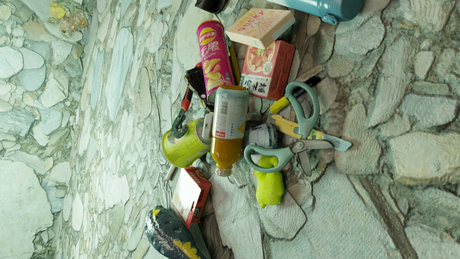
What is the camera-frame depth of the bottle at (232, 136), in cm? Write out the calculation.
Edge pixels: (233, 85), (223, 176)
Real size across the line of sight ≈ 19.1 cm
Apparent size = sqrt((233 - 223)^2 + (176 - 85)^2) = 92 px
Focal length ≈ 330 px
Depth = focal length * real size / apparent size = 330 * 19.1 / 92 = 68.5 cm
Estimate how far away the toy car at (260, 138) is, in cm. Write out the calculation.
Edge pixels: (243, 139), (277, 139)
Real size across the line of sight ≈ 7.0 cm
Apparent size = 277 - 243 = 34 px
Depth = focal length * real size / apparent size = 330 * 7.0 / 34 = 67.9 cm
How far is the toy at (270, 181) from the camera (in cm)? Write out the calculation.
Edge pixels: (266, 155), (270, 205)
Real size across the line of sight ≈ 9.6 cm
Apparent size = sqrt((270 - 266)^2 + (205 - 155)^2) = 50 px
Depth = focal length * real size / apparent size = 330 * 9.6 / 50 = 63.4 cm
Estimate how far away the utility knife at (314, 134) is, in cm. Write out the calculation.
Edge pixels: (271, 117), (349, 147)
Real size across the line of sight ≈ 15.0 cm
Apparent size = sqrt((349 - 271)^2 + (147 - 117)^2) = 84 px
Depth = focal length * real size / apparent size = 330 * 15.0 / 84 = 58.9 cm
